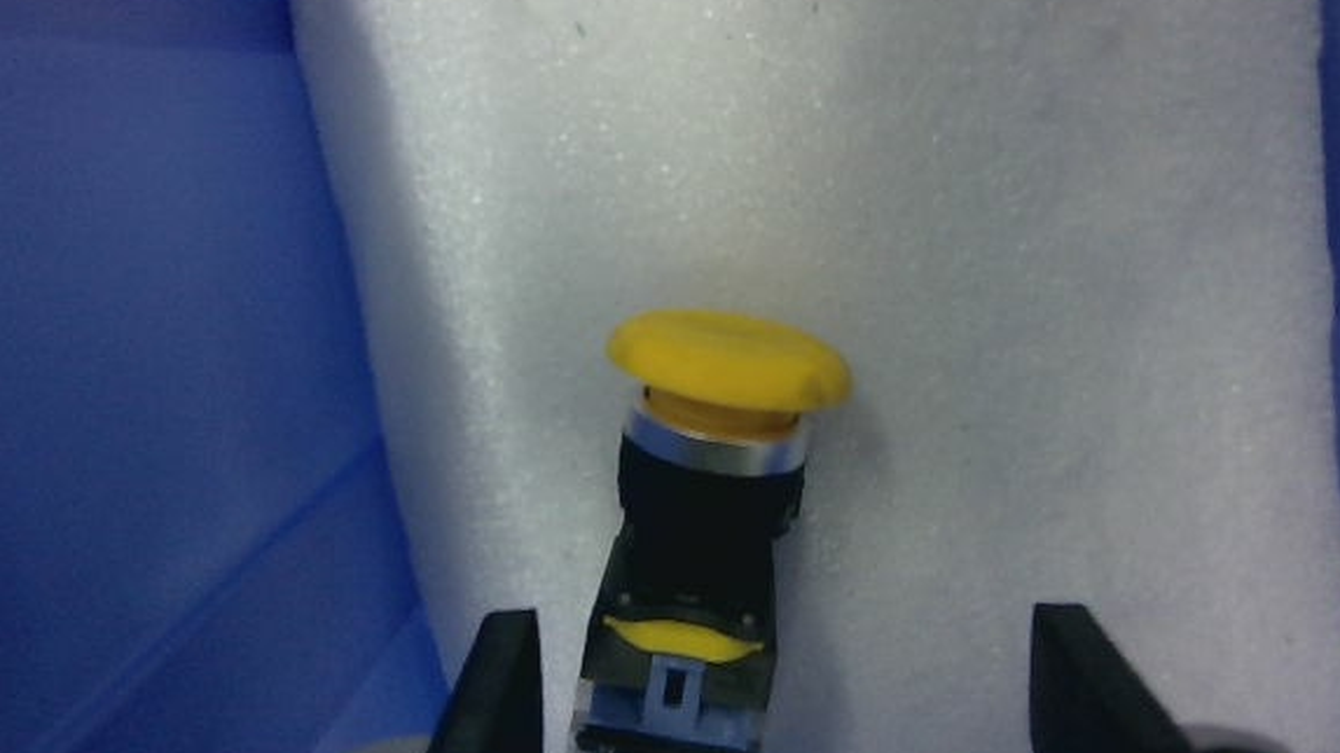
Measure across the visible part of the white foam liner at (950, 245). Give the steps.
Physical span ≈ 16.7 cm
Edges: (357, 281), (1324, 223)
Span in pixels = √((1324 − 357)² + (281 − 223)²) = 969 px
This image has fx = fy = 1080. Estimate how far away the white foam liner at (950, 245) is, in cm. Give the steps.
Distance = focal length × physical span ÷ span in pixels = 1080 × 16.7 ÷ 969 = 18.6 cm
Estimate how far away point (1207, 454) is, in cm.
18.9
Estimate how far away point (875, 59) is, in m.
0.182
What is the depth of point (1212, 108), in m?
0.180
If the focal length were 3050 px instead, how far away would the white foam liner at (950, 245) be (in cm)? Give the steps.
Distance = focal length × physical span ÷ span in pixels = 3050 × 16.7 ÷ 969 = 52.6 cm
